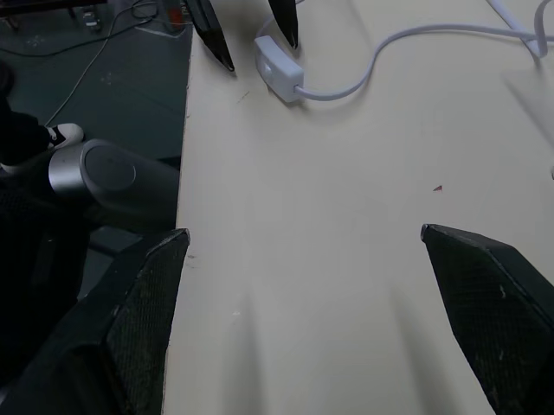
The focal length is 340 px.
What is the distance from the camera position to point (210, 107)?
0.257m

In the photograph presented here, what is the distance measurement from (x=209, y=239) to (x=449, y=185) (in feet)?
0.514

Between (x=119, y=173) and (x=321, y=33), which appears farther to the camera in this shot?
(x=119, y=173)

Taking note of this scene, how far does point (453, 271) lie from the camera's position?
87mm

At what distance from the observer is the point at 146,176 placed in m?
0.392

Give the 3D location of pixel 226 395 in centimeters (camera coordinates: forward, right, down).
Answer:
(16.1, -2.2, 8.9)

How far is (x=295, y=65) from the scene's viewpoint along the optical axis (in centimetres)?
23.5

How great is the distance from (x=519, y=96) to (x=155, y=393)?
12.20 inches

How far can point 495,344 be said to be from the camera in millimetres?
70

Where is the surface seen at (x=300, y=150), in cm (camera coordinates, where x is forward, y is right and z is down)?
(23.5, 2.0, -3.9)

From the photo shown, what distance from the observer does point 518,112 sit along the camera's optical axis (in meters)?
0.251

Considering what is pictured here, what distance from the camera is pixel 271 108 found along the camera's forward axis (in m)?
0.256

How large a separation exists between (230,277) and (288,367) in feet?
0.182

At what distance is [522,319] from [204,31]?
0.260 metres

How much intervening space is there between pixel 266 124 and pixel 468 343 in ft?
0.653

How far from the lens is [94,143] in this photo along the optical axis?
357 mm

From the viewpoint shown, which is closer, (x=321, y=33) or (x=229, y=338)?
(x=229, y=338)

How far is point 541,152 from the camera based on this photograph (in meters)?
0.233

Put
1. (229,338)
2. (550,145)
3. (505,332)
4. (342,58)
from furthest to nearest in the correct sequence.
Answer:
1. (342,58)
2. (550,145)
3. (229,338)
4. (505,332)

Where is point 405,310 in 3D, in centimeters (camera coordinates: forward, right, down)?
(17.7, 7.0, 5.4)

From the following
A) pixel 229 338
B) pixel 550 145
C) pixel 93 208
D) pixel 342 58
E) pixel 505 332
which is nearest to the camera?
pixel 505 332

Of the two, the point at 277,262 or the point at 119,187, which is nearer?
the point at 277,262
